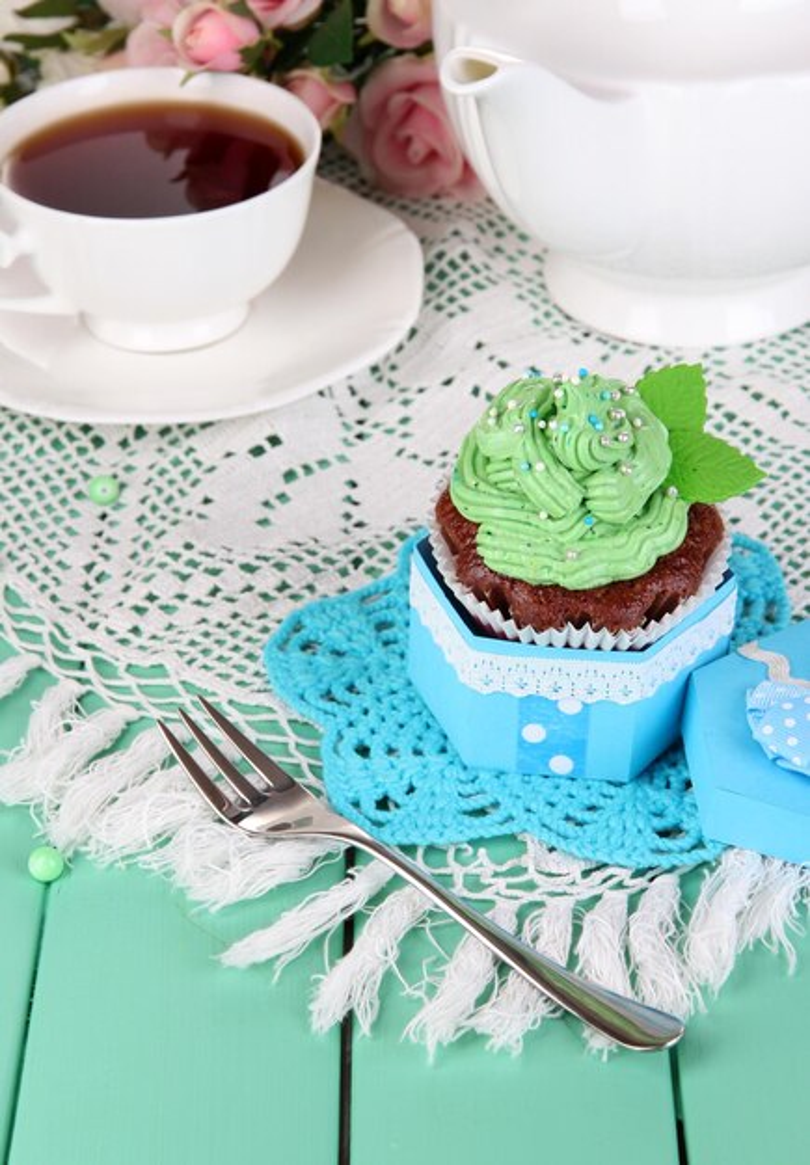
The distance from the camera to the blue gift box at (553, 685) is 23.9 in.
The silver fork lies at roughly 24.1 in from the camera.
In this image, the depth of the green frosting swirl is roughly 23.5 in.
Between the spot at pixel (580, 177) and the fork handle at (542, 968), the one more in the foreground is the fork handle at (542, 968).
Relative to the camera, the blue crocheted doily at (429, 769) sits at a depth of 24.8 in.
